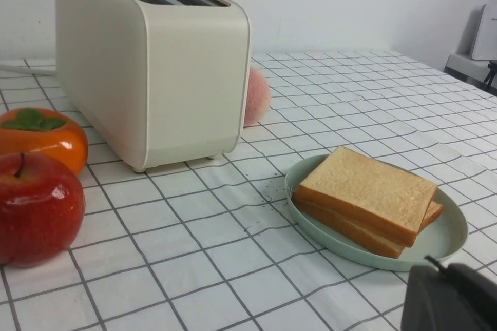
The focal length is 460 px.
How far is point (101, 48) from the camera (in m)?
0.443
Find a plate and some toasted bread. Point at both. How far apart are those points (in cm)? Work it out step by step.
Plate: at (441, 238), depth ≈ 46.0 cm
Toasted bread: at (377, 194), depth ≈ 44.6 cm
Offset in the image plane ≈ 8.0 cm
Depth offset = 46.0 - 44.6 = 1.4 cm
Distance = √(offset in the image plane² + depth offset²) = √(8.0² + 1.4²) = 8.1 cm
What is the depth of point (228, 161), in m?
0.524
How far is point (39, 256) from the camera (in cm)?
32.4
